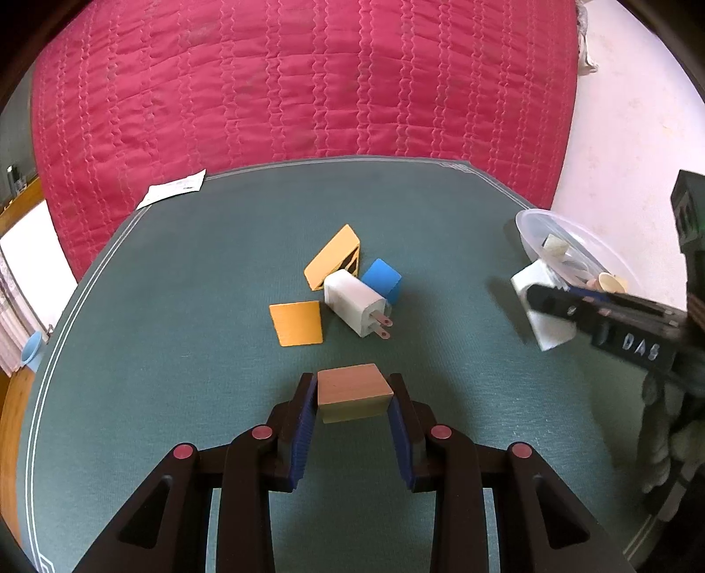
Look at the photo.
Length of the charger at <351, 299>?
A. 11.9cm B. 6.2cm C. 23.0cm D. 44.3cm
B
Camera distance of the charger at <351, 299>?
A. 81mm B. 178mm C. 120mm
B
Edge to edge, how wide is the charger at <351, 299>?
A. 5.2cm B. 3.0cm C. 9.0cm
B
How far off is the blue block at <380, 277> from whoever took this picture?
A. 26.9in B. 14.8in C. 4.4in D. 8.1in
D
